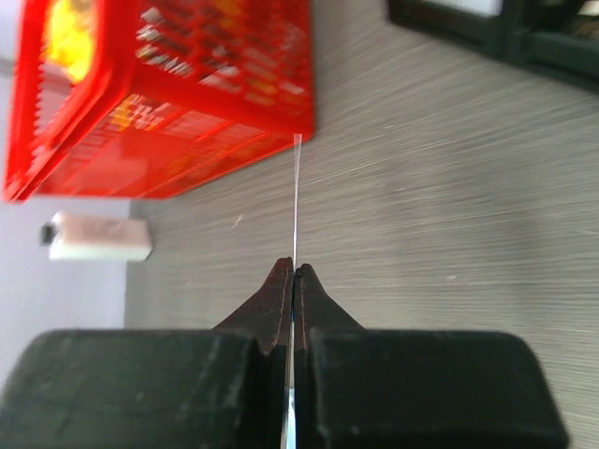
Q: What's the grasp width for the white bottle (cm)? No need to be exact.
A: 8 cm
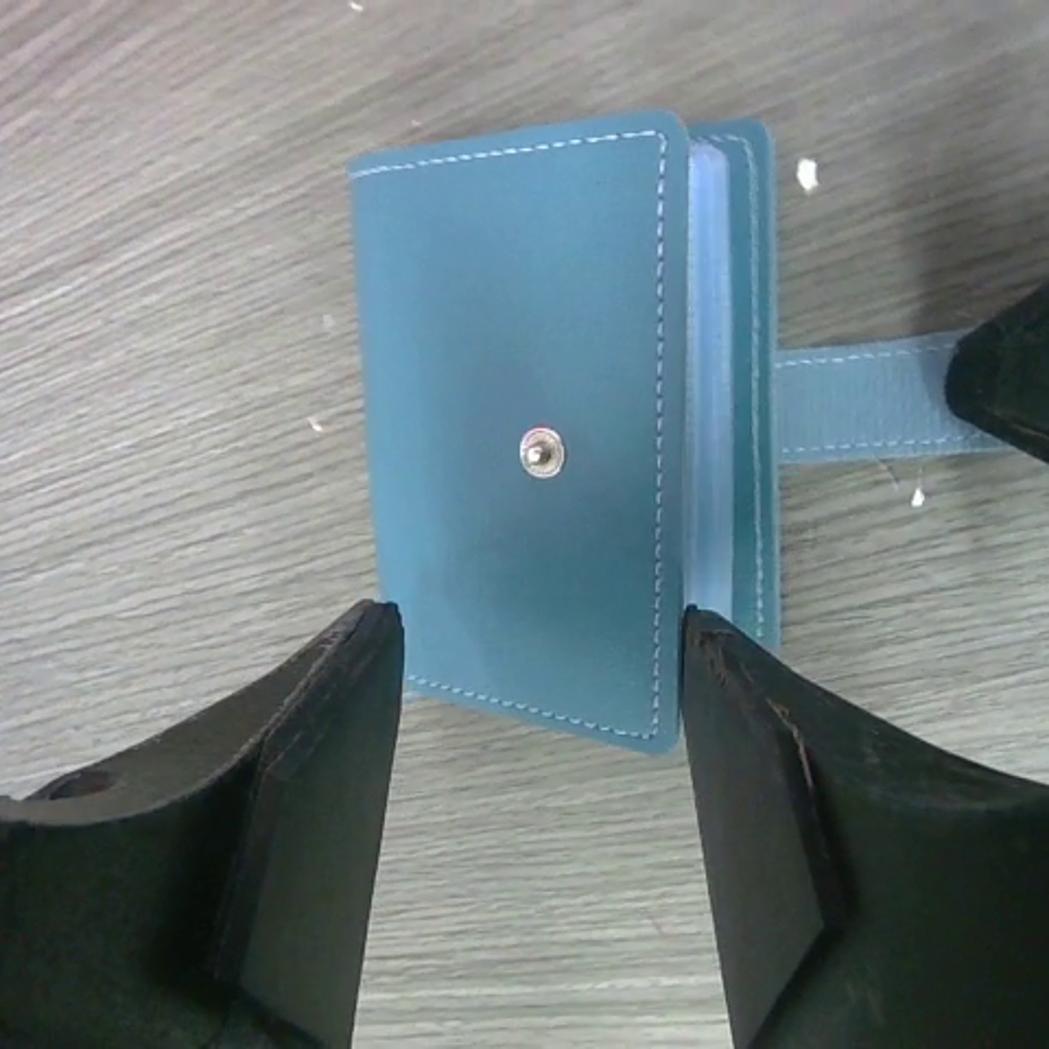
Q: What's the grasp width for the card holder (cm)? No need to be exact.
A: 8 cm
